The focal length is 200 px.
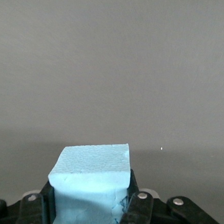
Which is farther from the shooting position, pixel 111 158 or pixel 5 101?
pixel 5 101

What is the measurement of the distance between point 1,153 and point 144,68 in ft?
0.818

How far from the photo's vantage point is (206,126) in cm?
29.3

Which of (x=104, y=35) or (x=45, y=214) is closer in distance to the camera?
(x=45, y=214)

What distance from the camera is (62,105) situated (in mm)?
290

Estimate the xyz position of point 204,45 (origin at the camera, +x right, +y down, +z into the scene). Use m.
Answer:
(0.131, -0.095, 0.282)

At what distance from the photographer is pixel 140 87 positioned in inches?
11.32

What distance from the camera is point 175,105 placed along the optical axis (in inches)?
11.42

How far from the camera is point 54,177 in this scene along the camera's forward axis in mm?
127

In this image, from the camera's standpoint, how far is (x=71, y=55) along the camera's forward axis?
283mm

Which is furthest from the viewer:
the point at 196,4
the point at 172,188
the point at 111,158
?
the point at 172,188

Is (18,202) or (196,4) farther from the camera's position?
(196,4)

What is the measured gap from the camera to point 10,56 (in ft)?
0.929

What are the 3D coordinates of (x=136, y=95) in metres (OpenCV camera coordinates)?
(0.035, -0.023, 0.289)

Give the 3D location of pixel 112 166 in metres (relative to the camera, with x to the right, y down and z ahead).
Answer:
(0.000, 0.037, 0.133)

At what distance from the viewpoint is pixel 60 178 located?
126mm

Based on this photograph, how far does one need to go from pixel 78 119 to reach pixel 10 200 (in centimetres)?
16.8

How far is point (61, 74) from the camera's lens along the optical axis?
286 mm

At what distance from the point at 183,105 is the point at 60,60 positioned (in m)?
0.189

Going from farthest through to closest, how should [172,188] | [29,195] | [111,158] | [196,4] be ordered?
[172,188] → [196,4] → [111,158] → [29,195]

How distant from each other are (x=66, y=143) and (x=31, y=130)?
5.7 cm

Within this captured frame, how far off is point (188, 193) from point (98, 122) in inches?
6.91

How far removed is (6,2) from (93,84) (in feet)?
0.554
